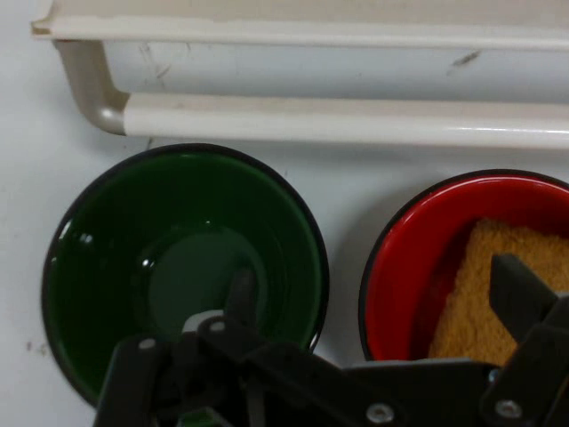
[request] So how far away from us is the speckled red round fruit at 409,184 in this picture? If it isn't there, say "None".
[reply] None
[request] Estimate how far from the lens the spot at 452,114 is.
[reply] I'd estimate 0.245 metres.
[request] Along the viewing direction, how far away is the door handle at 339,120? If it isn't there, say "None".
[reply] About 0.248 metres.
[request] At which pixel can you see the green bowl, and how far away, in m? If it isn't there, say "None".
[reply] 178,257, 0.350 metres
